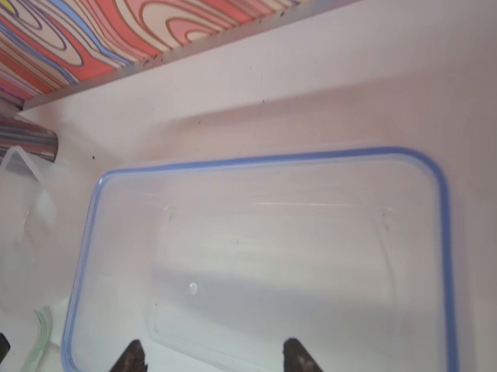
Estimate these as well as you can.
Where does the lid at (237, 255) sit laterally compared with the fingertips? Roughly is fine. Looks like 2 cm to the right.
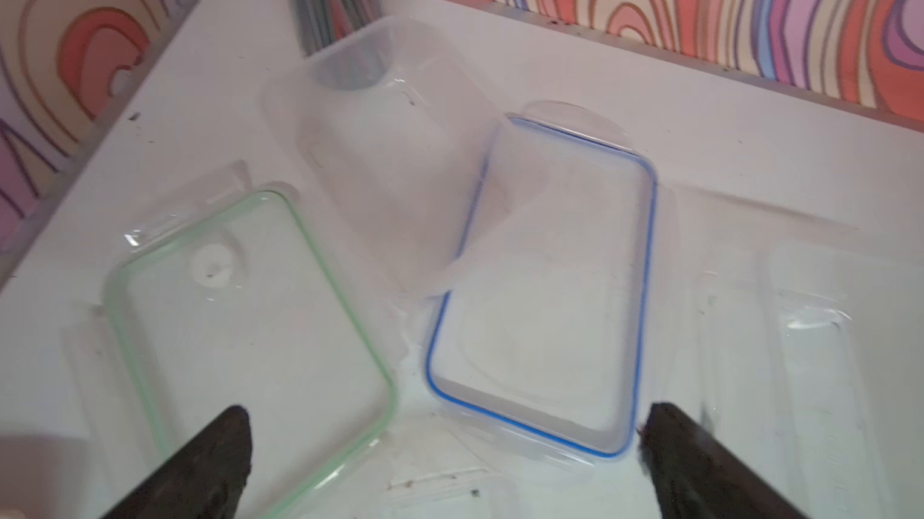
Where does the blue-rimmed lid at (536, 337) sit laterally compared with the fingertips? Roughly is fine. Looks like 7 cm to the right.
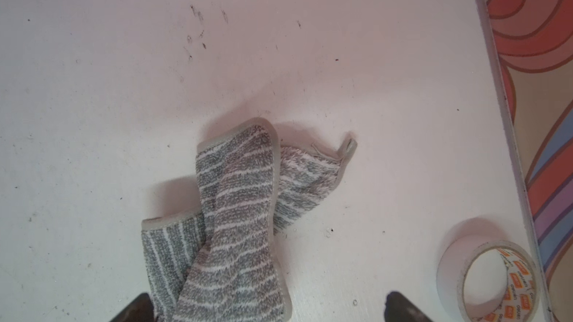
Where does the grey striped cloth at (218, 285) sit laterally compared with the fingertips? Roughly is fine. Looks like 4 cm to the left.
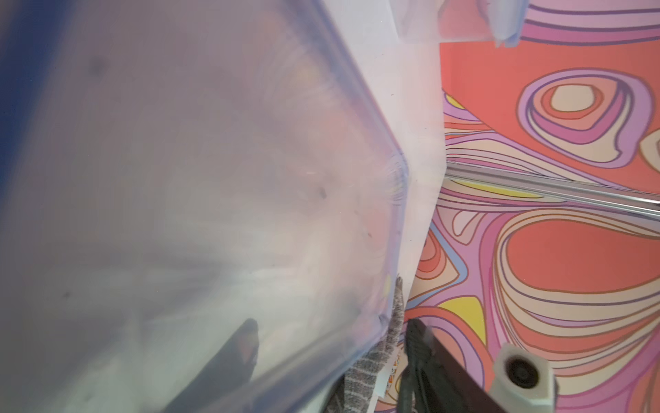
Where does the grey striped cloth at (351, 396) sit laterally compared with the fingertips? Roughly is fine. Looks like 2 cm to the right.
